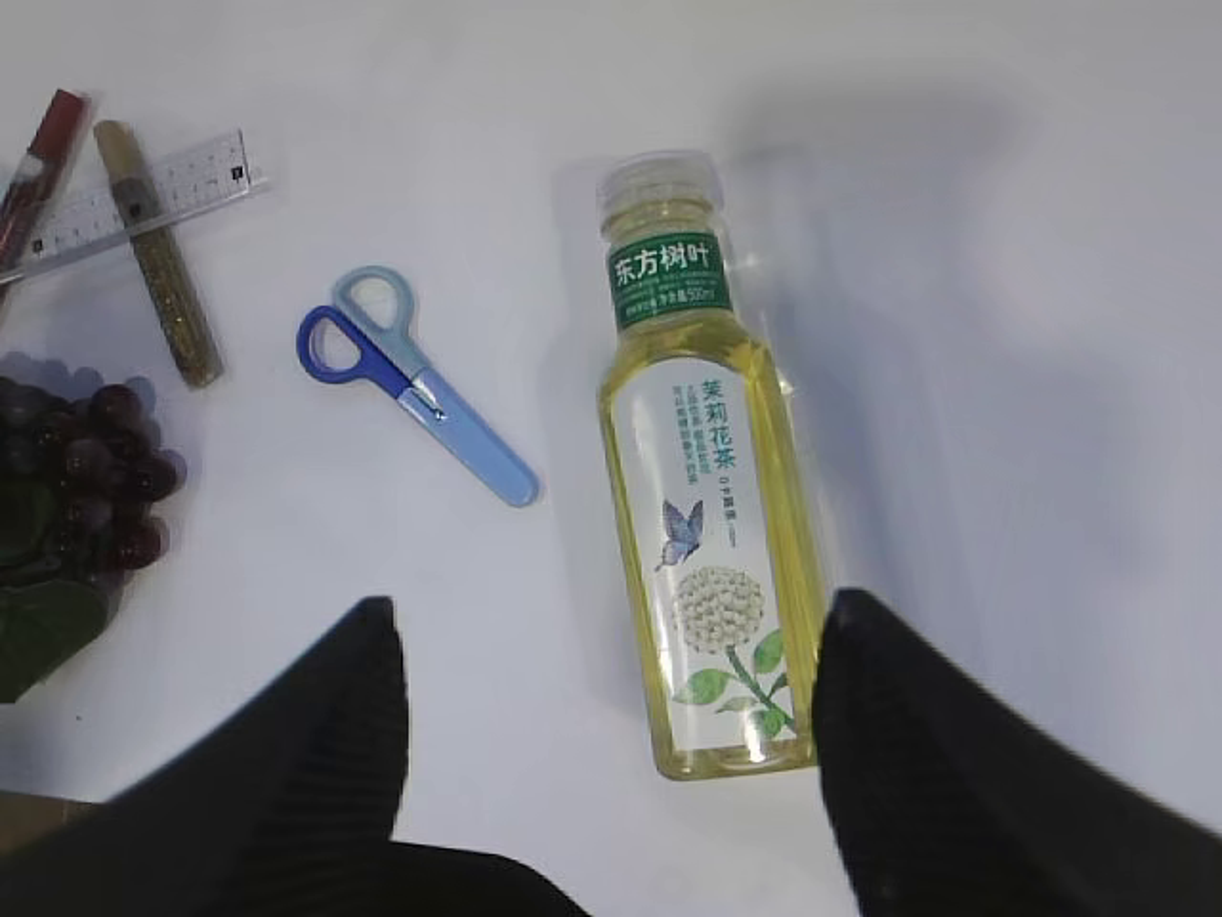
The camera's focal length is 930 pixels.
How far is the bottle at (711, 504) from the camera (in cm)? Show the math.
True span ≈ 20.1 cm
Opposite edges: (655, 156), (755, 772)
Apparent span = √((755 - 655)² + (772 - 156)²) = 624 px
Depth = focal length × true span / apparent span = 930 × 20.1 / 624 = 30.0 cm
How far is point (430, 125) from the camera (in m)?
0.394
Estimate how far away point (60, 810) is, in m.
0.395
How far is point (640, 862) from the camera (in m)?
0.340
